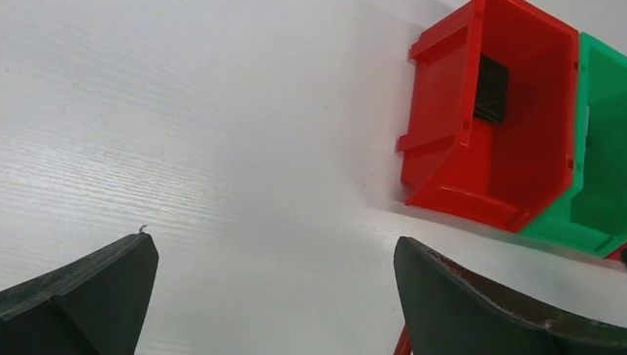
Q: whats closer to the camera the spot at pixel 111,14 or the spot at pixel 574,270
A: The spot at pixel 111,14.
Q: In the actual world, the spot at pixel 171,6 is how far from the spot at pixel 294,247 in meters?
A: 0.199 m.
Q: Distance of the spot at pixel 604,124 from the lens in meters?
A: 0.457 m.
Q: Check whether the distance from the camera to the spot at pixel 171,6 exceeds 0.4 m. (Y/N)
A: N.
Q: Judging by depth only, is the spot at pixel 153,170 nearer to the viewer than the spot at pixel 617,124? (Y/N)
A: Y.
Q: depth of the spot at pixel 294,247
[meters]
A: 0.320 m.
